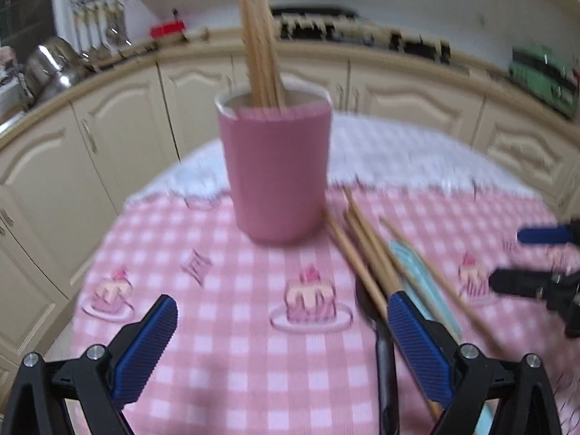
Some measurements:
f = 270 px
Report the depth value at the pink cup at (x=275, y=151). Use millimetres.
156 millimetres, roughly.

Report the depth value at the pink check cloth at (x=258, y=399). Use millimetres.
128 millimetres, roughly.

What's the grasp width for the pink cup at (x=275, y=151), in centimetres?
It measures about 7.1 centimetres.

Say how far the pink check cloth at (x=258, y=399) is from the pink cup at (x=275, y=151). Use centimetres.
Roughly 14.8 centimetres.

